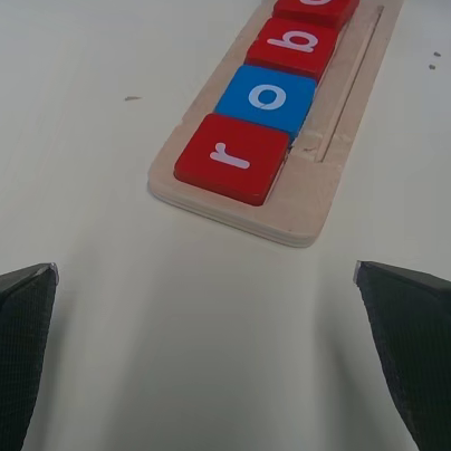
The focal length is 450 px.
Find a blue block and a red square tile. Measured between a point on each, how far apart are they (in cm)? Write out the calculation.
Blue block: at (265, 96), depth ≈ 16.6 cm
Red square tile: at (232, 157), depth ≈ 14.9 cm
Difference across the image ≈ 3.0 cm
Depth difference = 16.6 − 14.9 = 1.7 cm
Straight-line distance = √(difference across the image² + depth difference²) = √(3.0² + 1.7²) = 3.4 cm
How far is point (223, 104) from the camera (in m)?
0.165
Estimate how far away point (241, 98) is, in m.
0.166
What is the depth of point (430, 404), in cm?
7.5
